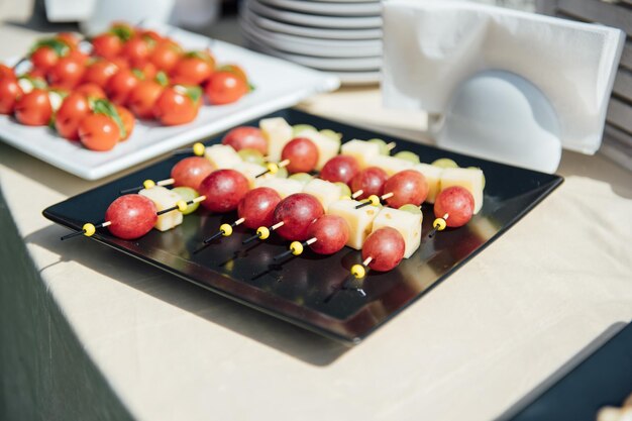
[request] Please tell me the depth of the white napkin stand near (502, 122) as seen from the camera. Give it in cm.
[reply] 71.4 cm
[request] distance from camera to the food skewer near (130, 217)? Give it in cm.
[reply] 62.1 cm
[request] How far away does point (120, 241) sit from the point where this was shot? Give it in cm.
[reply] 62.2 cm
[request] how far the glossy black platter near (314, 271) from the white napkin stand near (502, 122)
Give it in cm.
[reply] 19.4 cm
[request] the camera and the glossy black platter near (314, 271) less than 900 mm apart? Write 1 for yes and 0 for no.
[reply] 1
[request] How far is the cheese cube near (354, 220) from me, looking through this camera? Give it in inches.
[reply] 24.4 in
